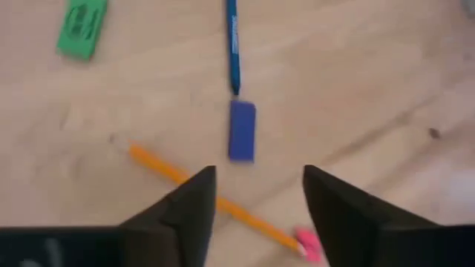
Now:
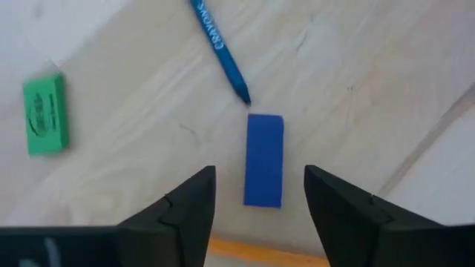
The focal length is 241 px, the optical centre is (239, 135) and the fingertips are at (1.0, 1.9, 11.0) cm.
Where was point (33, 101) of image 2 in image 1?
[77, 7]
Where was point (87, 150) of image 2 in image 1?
[105, 69]
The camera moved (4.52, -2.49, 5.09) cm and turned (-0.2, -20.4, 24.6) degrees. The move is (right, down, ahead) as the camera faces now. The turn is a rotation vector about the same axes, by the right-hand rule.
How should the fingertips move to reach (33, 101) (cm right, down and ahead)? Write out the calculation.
In image 1: (77, 7)
Lens distortion: small
Corrected for the turn = (77, 7) rotated by (0.2, 20.4, -24.6) degrees = (149, 77)
Parallax in x = 149 - 33 = 116 px
Pixels from centre = 149 - 239 = -90 px
Depth = (focal length * move right - pixels from centre * move ahead) / parallax = (241 * 4.52 - (-90) * 5.09) / 116 = (1089.32 - (-458.1)) / 116 = 1547.42 / 116 = 13.3 cm
Right of the camera = (x - centre x) * depth / focal length = (33 - 239) * 13.3 / 241 = -11.4 cm
Down from the camera = (y - centre y) * depth / focal length = (101 - 135) * 13.3 / 241 = -1.9 cm
From the fingertips = (right, down, depth) - fingertips = (-11.4, -1.9, 13.3) - (1.0, 1.9, 11.0) = (-12.4, -3.8, 2.3) cm
Would the fingertips close on that exact spot? no
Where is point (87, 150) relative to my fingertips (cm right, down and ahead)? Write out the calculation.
In image 1: (105, 69)
Lens distortion: small
Corrected for the turn = (105, 69) rotated by (0.2, 20.4, -24.6) degrees = (187, 114)
Parallax in x = 187 - 87 = 100 px
Pixels from centre = 187 - 239 = -52 px
Depth = (focal length * move right - pixels from centre * move ahead) / parallax = (241 * 4.52 - (-52) * 5.09) / 100 = (1089.32 - (-264.68)) / 100 = 1354 / 100 = 13.5 cm
Right of the camera = (x - centre x) * depth / focal length = (87 - 239) * 13.5 / 241 = -8.5 cm
Down from the camera = (y - centre y) * depth / focal length = (150 - 135) * 13.5 / 241 = 0.8 cm
From the fingertips = (right, down, depth) - fingertips = (-8.5, 0.8, 13.5) - (1.0, 1.9, 11.0) = (-9.5, -1.1, 2.5) cm
Would the fingertips close on that exact spot? no
